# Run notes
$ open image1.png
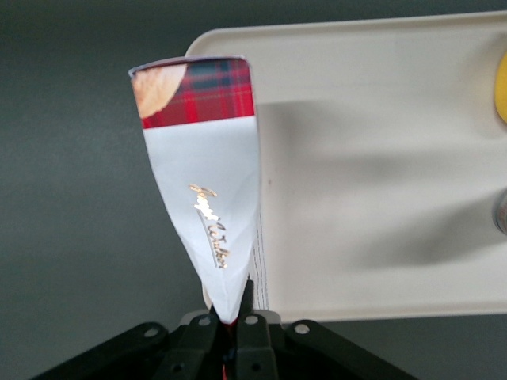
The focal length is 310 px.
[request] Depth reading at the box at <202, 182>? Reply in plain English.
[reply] The box at <202, 182> appears at a camera distance of 0.119m.
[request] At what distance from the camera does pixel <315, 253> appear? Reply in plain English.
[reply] From where the picture was taken, pixel <315, 253> is about 0.293m away.
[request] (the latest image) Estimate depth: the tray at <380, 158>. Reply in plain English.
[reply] Along the camera's viewing axis, the tray at <380, 158> is 0.276m out.
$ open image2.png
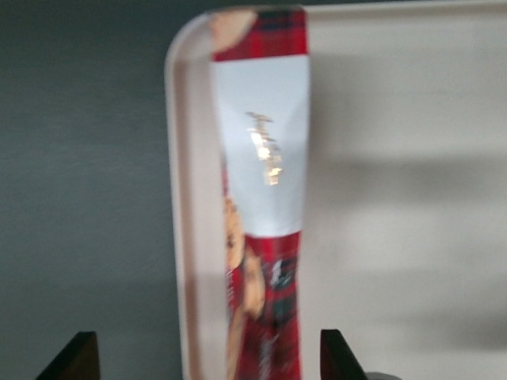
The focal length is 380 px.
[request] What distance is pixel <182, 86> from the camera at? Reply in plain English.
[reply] From the viewpoint of this photo, pixel <182, 86> is 0.239m away.
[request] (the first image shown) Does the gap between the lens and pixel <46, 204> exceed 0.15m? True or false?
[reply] true
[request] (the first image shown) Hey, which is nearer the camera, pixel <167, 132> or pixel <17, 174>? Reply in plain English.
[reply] When pixel <167, 132> and pixel <17, 174> are compared by distance to the camera, the closer is pixel <167, 132>.
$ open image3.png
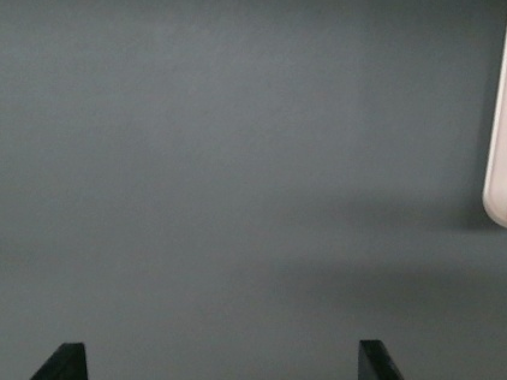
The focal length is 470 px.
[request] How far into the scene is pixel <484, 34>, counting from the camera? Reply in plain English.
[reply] Pixel <484, 34> has a depth from the camera of 0.451m.
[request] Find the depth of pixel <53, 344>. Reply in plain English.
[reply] Pixel <53, 344> has a depth from the camera of 0.571m.
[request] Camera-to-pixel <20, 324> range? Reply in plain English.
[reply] The range from the camera to pixel <20, 324> is 0.572m.
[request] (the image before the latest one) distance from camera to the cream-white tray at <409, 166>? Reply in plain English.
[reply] Looking through the camera, the cream-white tray at <409, 166> is about 0.242m away.
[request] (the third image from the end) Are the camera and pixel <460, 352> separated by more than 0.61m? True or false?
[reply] false
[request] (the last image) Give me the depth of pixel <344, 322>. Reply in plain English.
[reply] Measured from the camera, pixel <344, 322> is 0.520m away.
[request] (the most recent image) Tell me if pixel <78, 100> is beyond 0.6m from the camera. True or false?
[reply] false
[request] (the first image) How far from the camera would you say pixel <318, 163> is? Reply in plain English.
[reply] The camera sees pixel <318, 163> at a depth of 0.277m.
